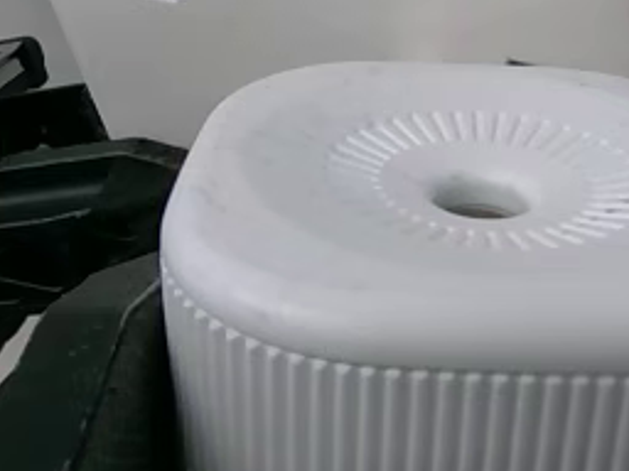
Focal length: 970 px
Determine whether the spot at pixel (485, 192) or the point at (99, 469) is closer to the camera.
the point at (99, 469)
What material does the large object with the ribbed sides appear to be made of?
It appears to be made of moulded plastic.
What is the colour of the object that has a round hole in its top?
White
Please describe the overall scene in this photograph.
A white object with rounded corners, vertically ribbed sides and a round hole in its top, encircled by a ring of radiating marks, fills much of the view. Dark mechanical-looking parts, probably belonging to the gripper, are visible along the left side. The background is a plain, pale surface.
